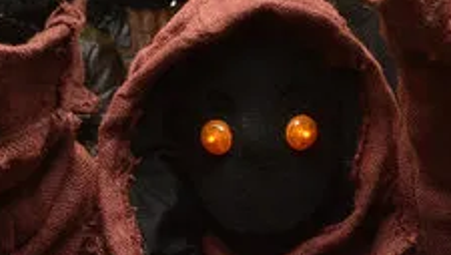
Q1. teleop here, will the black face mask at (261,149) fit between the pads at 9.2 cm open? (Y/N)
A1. N

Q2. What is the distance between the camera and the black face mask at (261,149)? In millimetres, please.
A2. ~1724 mm

